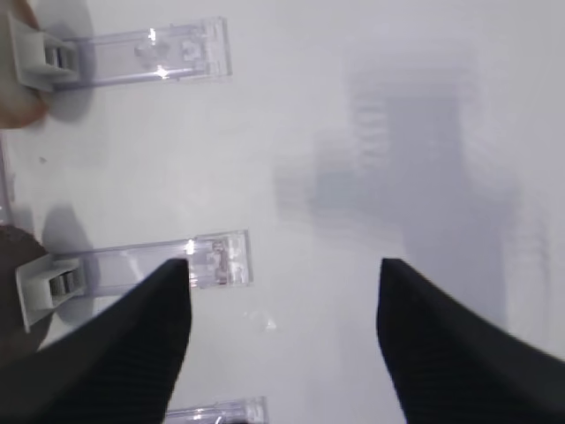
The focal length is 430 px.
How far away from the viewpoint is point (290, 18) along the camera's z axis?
0.289 meters

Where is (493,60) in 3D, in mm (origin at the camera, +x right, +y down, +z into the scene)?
(139, -92, 289)

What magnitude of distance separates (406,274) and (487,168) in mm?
224

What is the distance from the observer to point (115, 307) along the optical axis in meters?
0.090

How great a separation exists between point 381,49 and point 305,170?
0.096 meters

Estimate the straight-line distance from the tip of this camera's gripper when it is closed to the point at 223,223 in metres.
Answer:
0.190

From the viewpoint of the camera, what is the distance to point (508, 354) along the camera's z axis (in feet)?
0.237

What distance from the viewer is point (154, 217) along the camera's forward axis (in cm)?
30.7

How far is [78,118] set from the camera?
0.301 m

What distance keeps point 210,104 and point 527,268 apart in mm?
249

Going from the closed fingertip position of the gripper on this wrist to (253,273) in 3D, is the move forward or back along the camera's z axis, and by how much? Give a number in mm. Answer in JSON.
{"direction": "forward", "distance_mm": 188}

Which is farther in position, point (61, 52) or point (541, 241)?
point (541, 241)

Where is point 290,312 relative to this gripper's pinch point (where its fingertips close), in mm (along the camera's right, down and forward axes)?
(5, 58, 191)

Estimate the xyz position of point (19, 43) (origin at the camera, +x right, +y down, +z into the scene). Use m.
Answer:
(-0.154, -0.090, 0.252)

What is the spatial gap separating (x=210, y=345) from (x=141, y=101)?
18.2cm

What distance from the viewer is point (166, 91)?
297mm

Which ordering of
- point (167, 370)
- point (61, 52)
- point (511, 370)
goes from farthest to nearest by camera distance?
1. point (61, 52)
2. point (167, 370)
3. point (511, 370)

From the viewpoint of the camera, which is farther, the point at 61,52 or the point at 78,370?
the point at 61,52

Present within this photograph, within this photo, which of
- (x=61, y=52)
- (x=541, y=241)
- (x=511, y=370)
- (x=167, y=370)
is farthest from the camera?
(x=541, y=241)

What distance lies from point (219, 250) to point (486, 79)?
21.7 centimetres

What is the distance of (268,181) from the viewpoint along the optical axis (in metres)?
0.303

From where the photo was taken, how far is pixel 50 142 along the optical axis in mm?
303

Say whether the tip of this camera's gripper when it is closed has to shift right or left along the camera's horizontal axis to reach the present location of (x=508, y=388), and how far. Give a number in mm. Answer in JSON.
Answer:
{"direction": "right", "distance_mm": 31}

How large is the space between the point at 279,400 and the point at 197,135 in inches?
7.97

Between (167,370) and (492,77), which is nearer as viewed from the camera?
(167,370)

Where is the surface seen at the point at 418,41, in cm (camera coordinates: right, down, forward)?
(8.9, -10.4, 28.9)

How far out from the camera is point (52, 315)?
0.301 meters
